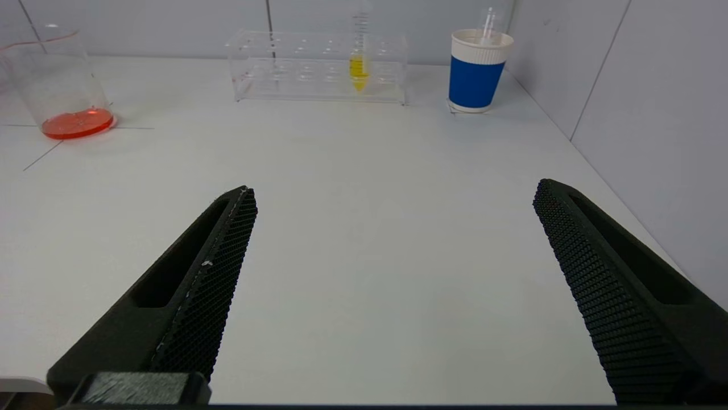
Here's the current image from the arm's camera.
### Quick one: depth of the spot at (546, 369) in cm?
22.0 cm.

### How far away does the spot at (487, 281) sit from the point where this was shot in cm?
27.3 cm.

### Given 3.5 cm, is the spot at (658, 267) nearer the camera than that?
No.

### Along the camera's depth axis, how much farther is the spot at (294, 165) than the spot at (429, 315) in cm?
13.9 cm.

